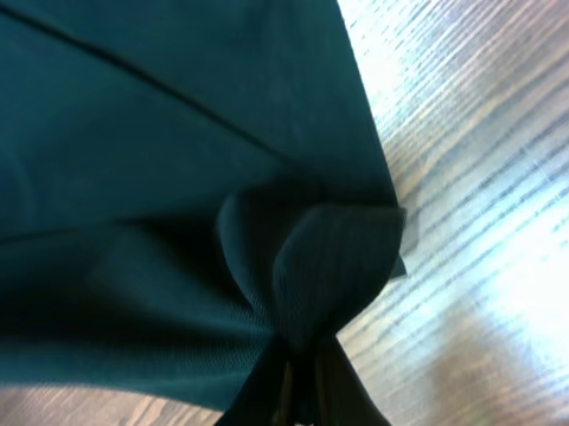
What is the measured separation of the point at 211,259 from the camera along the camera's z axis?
25.1 centimetres

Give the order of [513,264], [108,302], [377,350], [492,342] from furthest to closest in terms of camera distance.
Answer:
[108,302]
[377,350]
[492,342]
[513,264]

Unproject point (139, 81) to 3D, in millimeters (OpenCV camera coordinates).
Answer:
(-82, -75, 220)

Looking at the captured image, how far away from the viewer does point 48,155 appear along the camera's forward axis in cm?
26.0

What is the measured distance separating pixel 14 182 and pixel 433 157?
27.8 centimetres

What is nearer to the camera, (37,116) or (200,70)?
(200,70)

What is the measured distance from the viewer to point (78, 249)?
0.28m

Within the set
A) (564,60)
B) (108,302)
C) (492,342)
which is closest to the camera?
(564,60)

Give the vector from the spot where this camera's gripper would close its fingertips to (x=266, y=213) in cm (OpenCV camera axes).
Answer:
(-1.5, -3.4, 13.0)

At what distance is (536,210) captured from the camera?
18.8 centimetres

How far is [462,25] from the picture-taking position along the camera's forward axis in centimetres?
17.0

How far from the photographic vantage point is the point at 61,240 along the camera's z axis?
286mm

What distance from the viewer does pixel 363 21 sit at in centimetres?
18.2

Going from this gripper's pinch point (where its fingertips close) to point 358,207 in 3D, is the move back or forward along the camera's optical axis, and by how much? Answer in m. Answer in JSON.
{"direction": "forward", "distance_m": 0.114}

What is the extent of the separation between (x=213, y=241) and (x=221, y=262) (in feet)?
0.05

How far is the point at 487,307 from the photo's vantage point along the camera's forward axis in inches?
8.46

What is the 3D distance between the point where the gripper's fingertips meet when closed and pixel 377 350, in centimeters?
17.3

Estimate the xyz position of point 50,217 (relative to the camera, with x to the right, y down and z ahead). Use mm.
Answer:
(-166, 3, 280)

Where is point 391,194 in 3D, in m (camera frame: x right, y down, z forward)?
(0.059, -0.010, 0.207)

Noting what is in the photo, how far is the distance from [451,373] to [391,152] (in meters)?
0.15

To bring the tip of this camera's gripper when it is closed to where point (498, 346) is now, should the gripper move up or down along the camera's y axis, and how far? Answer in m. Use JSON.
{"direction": "down", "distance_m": 0.045}

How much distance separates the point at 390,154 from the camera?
0.20 meters

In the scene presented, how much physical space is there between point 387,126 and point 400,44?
0.04 metres

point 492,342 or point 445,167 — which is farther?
point 492,342

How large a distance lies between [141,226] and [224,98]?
0.351 feet

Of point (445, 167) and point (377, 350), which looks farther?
point (377, 350)
